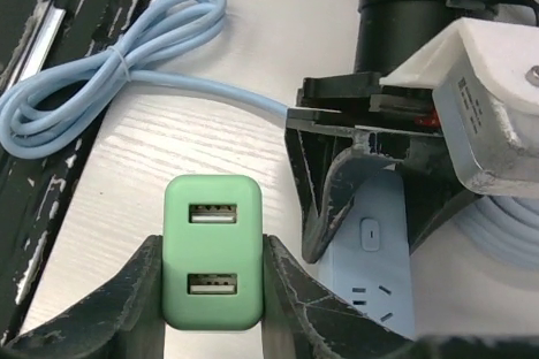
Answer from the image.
If a photographer sorted just the pale blue power strip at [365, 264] and the green USB charger plug into near and far layers, would the pale blue power strip go in the background or the foreground?
a: the foreground
b: the background
Answer: b: the background
Looking from the camera, on which side of the green USB charger plug would you find the pale blue power strip, left or right?
a: left
b: right
Answer: b: right
If this photo were mirrored left-to-right, would the pale blue power strip then appear to the left of the green USB charger plug?
a: yes
b: no
Answer: a: yes
Is `depth(the pale blue power strip) - depth(the green USB charger plug)` negative or positive?
a: negative
b: positive
Answer: b: positive
If you convert top-origin pixel y to y-up coordinates using y' = height - y, which has the larger y', the pale blue power strip or the green USB charger plug?
a: the green USB charger plug
b: the pale blue power strip
Answer: a: the green USB charger plug
